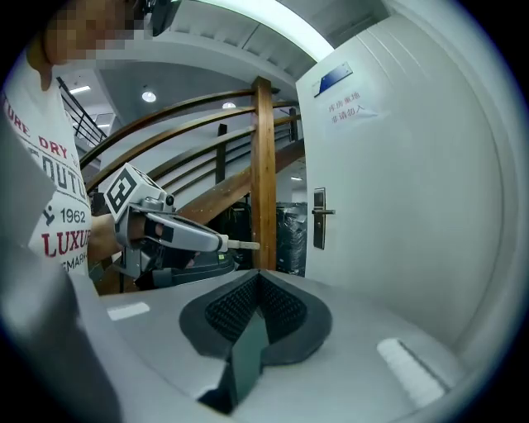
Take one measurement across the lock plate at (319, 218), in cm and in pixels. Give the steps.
Actual size ≈ 34.0 cm
Edge pixels: (323, 187), (323, 249)
Size in pixels = 249 - 187 = 62 px
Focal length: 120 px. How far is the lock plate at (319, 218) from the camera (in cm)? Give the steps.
Distance from the camera = focal length × actual size / size in pixels = 120 × 34.0 / 62 = 65.8 cm
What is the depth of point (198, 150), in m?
0.74
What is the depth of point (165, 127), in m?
1.60
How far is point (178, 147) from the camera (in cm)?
192.2
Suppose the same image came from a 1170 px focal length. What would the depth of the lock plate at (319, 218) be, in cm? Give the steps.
Distance from the camera = focal length × actual size / size in pixels = 1170 × 34.0 / 62 = 641.6 cm
